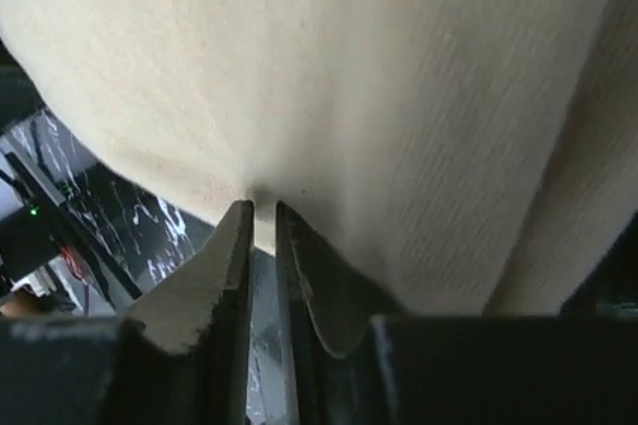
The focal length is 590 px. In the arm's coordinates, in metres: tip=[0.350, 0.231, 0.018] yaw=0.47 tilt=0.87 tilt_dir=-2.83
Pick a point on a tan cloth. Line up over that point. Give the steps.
Tan cloth: at (423, 6)
Where the gripper would land: (263, 211)
Error right in the image ≈ 0.033 m
Error up in the image ≈ 0.072 m
Image right, in the arm's axes = (cos(yaw), sin(yaw)) = (cos(0.47), sin(0.47)) = (0.892, 0.453)
Image up, in the arm's axes = (-sin(yaw), cos(yaw)) = (-0.453, 0.892)
Move = error right · image right + error up · image up = 0.033 · (0.892, 0.453) + 0.072 · (-0.453, 0.892) = (-0.003, 0.079) m
Target = tip + move = (0.350, 0.231) + (-0.003, 0.079) = (0.347, 0.310) m
Distance to move = √((-0.003)² + 0.079²) = 0.079 m
Lined up to begin with (within 0.02 m)? 0.079 ≥ 0.02, so no
